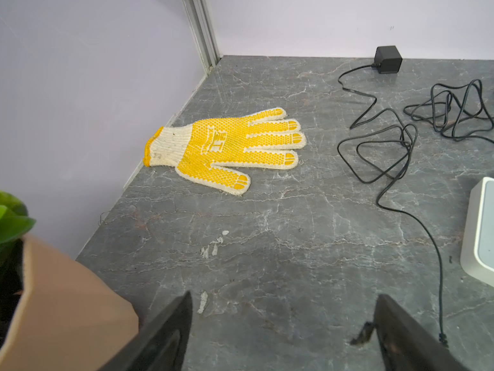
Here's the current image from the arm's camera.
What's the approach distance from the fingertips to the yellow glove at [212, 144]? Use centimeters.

26 cm

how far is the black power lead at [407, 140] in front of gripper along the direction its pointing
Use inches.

9 in

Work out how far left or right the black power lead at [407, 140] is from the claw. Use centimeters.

19 cm right

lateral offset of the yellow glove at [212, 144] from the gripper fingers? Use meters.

0.09 m left

